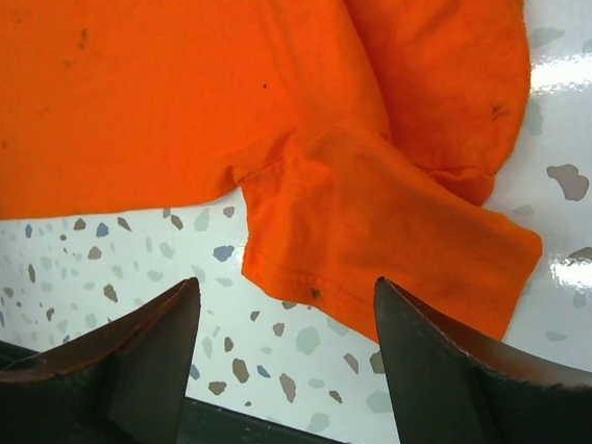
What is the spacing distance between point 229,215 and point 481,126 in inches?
6.47

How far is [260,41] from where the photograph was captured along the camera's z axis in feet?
0.822

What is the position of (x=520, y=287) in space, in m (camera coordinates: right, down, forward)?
(0.108, 0.031, 0.197)

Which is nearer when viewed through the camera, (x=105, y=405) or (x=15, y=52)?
(x=105, y=405)

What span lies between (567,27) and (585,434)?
0.621 ft

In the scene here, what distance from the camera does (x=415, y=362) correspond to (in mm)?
100

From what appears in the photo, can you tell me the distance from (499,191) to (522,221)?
0.70 inches

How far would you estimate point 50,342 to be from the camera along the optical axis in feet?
1.392

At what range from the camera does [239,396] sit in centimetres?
30.3

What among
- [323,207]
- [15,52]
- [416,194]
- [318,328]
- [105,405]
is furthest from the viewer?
[15,52]

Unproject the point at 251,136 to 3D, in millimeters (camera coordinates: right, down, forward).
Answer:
(-28, -54, 261)

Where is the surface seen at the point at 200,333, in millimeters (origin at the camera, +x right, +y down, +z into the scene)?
(-74, 86, 313)

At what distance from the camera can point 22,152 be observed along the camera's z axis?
39.6cm

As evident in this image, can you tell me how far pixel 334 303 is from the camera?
0.249 metres

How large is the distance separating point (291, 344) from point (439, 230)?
12.9cm

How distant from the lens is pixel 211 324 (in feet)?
1.004

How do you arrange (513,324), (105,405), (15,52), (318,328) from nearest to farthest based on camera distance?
(105,405)
(513,324)
(318,328)
(15,52)

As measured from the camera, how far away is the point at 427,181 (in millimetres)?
178

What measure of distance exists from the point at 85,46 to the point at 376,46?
243mm

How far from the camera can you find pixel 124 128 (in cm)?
32.0

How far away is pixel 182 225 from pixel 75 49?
6.89 inches

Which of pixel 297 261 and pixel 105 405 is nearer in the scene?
pixel 105 405

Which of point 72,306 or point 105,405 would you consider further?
point 72,306
